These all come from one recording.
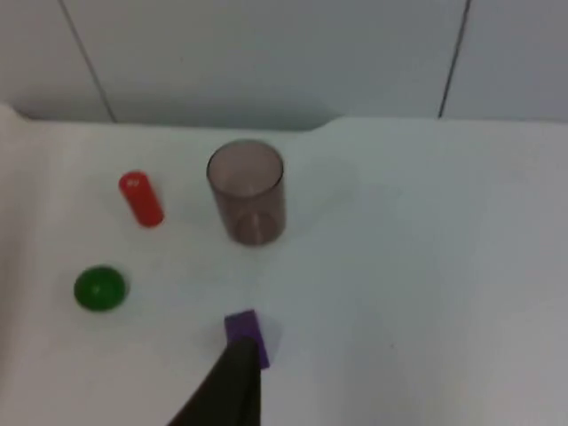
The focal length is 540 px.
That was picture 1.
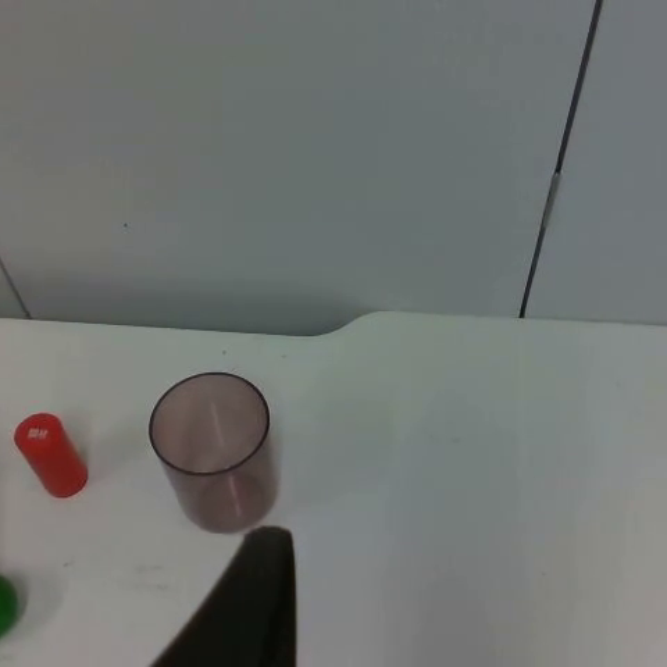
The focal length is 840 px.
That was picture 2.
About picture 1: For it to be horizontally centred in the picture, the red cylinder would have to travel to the right.
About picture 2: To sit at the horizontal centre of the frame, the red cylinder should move right.
